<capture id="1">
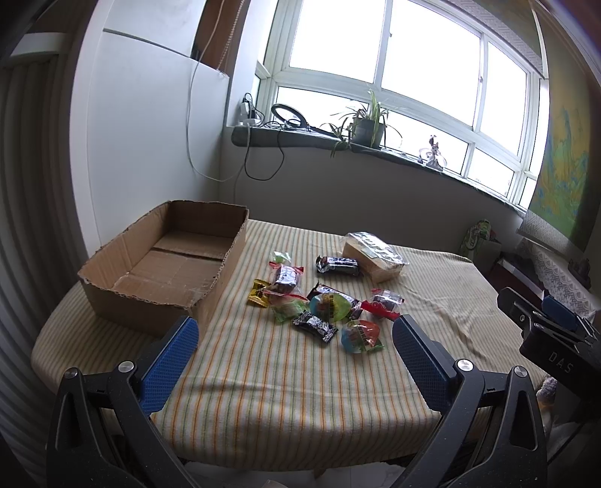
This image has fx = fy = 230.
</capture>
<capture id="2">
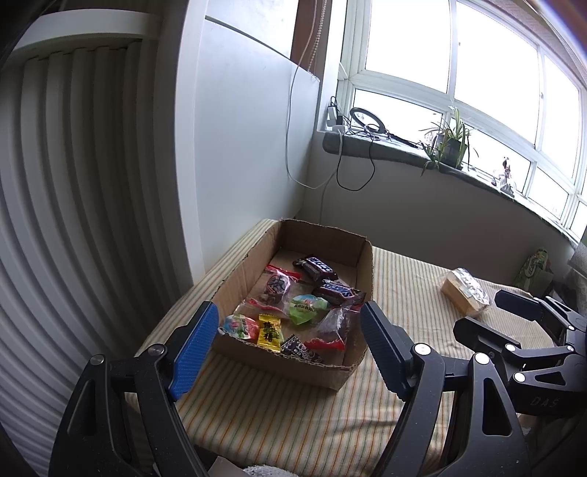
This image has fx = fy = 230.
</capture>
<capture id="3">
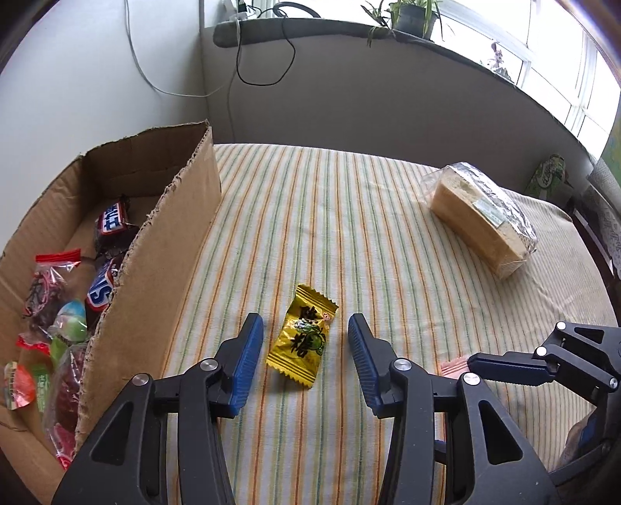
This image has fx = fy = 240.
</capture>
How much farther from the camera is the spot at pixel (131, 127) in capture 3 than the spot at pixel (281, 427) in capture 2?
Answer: 11.6 cm.
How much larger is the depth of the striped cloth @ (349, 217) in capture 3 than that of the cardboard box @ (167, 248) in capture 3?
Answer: About 8.2 cm.
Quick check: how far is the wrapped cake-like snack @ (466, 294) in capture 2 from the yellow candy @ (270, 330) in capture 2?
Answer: About 36.1 cm.
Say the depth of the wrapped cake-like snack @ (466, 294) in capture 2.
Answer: About 31.7 cm.
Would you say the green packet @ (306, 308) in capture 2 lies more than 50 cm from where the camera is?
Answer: No.
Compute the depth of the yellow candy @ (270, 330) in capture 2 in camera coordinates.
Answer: About 24.9 cm.
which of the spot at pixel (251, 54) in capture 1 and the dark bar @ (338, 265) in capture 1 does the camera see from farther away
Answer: The spot at pixel (251, 54) in capture 1.
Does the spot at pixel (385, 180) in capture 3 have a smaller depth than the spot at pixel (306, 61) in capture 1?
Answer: Yes.
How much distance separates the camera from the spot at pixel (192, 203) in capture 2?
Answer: About 27.8 cm.
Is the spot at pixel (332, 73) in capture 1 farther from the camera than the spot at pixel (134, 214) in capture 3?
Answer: Yes.
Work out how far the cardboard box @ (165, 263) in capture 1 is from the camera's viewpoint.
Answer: About 31.8 cm.
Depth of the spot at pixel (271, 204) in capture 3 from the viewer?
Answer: About 18.2 cm.
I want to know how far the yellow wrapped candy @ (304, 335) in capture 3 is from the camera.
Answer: About 10.8 cm.
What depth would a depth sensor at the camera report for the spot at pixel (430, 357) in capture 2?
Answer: About 6.3 cm.
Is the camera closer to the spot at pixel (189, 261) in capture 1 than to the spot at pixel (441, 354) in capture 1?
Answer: No.
